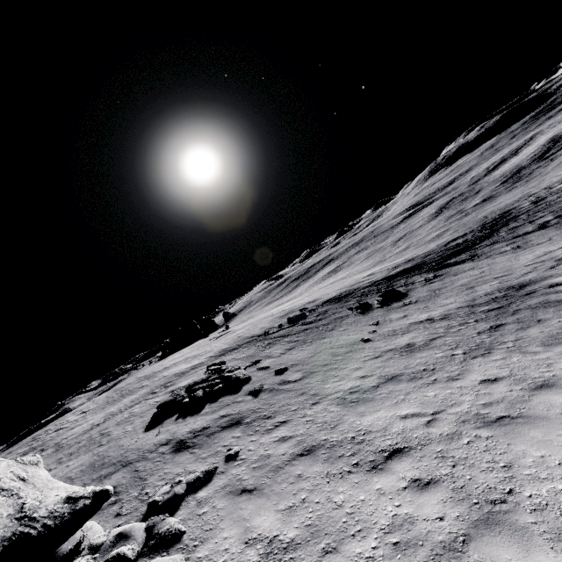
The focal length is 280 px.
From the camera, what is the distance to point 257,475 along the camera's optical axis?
711 cm

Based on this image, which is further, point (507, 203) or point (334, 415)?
point (507, 203)

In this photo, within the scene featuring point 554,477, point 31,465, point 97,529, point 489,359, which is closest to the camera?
point 554,477

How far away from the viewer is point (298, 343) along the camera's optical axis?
1930cm

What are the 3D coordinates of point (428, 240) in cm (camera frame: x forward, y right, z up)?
(4100, 2146, 596)

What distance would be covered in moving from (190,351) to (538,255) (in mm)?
39355

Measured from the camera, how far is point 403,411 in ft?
25.4

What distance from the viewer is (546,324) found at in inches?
395

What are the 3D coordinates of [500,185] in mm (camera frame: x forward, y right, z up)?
(48656, 37937, 16498)

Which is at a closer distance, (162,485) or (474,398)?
(474,398)

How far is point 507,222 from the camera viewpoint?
94.5 ft

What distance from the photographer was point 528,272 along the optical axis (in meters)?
16.8

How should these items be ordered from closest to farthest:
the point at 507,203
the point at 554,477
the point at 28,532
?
the point at 554,477, the point at 28,532, the point at 507,203

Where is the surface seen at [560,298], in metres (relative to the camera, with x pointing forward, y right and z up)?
(11.90, 11.84, -0.73)

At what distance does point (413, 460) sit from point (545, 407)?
123 inches

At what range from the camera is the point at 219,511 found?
6301 millimetres

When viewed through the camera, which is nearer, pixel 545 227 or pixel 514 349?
pixel 514 349

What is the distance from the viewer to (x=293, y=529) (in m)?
5.19

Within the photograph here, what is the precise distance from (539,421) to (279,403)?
311 inches

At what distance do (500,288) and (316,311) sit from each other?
14.9 m

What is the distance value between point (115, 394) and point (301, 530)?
29.7m

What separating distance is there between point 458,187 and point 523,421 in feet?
289

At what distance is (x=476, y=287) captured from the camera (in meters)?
17.9
